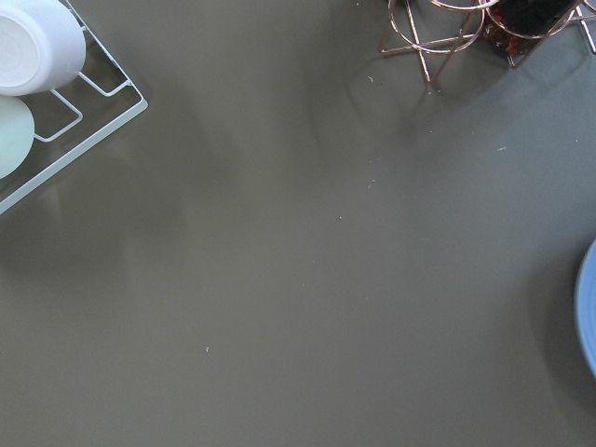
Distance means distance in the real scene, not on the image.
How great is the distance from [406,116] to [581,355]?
272mm

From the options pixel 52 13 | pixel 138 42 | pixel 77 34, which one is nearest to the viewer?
pixel 52 13

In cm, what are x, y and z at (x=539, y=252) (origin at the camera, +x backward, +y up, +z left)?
(-40.5, -2.5, -22.6)

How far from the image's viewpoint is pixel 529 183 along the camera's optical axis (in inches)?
16.42

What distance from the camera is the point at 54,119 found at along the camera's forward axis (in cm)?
42.3

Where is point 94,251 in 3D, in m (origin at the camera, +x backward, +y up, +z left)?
(-0.401, -0.024, 0.189)

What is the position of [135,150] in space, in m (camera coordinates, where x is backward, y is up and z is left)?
(-0.419, 0.073, 0.158)

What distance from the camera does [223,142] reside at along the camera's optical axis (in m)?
0.421

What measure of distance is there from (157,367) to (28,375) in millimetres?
115

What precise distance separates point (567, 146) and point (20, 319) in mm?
542

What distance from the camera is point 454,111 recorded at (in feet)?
1.411

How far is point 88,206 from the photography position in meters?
0.409

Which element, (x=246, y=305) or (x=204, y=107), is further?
(x=204, y=107)

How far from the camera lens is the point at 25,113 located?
1.069 ft

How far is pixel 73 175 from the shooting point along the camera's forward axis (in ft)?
1.359

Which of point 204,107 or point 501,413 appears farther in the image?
point 204,107

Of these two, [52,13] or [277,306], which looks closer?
[52,13]

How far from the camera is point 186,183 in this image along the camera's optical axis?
41.4 centimetres

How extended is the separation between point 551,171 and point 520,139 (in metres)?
0.043

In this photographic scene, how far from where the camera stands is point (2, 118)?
0.307m

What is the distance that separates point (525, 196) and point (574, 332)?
5.20 inches

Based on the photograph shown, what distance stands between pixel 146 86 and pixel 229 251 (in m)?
0.188

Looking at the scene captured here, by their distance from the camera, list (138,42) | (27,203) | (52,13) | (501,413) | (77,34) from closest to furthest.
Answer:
(52,13), (77,34), (501,413), (27,203), (138,42)
